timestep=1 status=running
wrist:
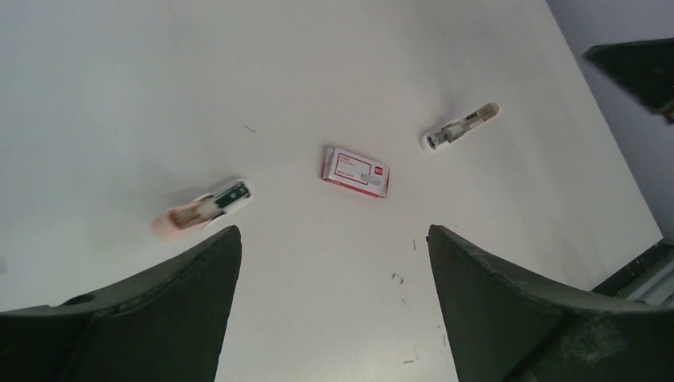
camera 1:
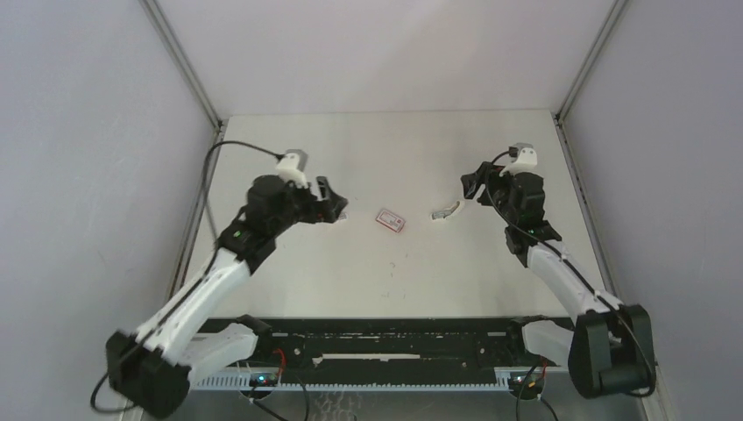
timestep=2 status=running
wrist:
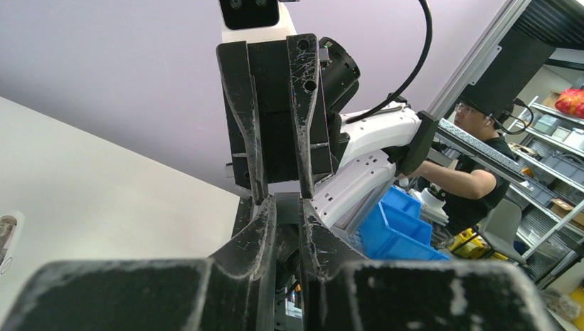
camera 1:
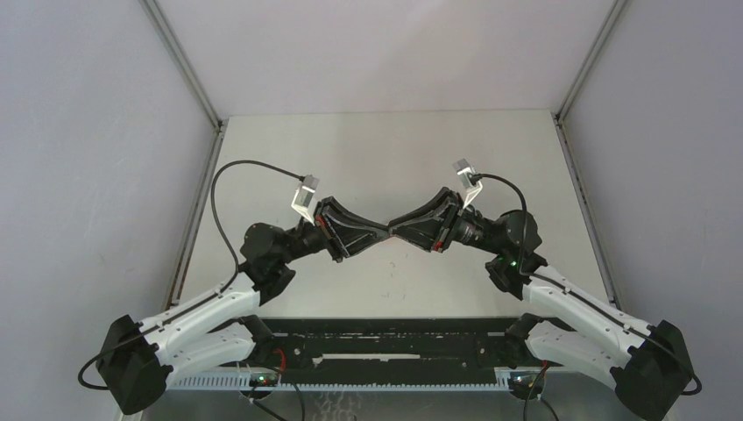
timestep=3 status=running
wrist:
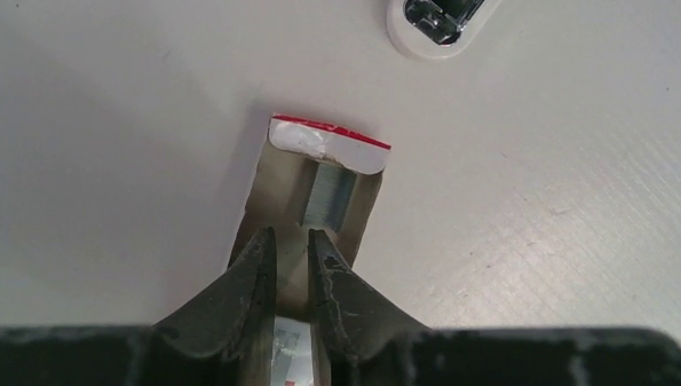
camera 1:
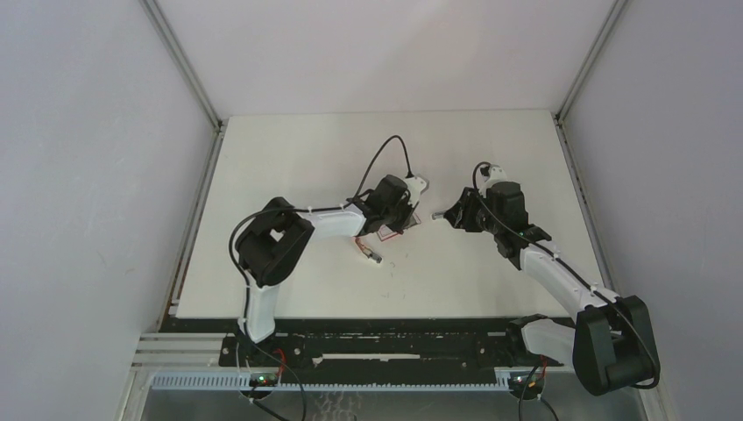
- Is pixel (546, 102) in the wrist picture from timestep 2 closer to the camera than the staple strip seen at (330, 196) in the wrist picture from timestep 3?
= nope
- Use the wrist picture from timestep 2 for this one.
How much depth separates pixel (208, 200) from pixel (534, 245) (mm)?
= 2661
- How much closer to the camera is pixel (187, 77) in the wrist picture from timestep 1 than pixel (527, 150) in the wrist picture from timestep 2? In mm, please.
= 3584
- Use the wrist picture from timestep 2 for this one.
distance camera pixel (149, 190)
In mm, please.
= 639
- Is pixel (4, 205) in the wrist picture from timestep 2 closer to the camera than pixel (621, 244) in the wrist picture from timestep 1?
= yep
